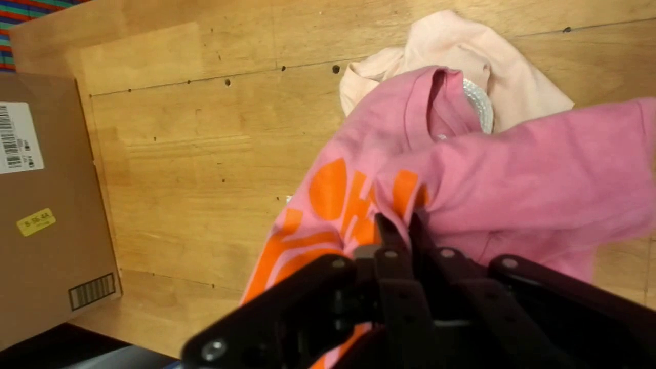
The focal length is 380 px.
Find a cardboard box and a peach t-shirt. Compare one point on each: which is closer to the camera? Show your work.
Cardboard box: at (52, 205), depth ≈ 59.1 cm
Peach t-shirt: at (512, 77), depth ≈ 33.3 cm
Comparison: 33.3 < 59.1
Closer: peach t-shirt
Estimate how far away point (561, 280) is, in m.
0.112
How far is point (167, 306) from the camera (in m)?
0.639
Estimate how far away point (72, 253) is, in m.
0.614
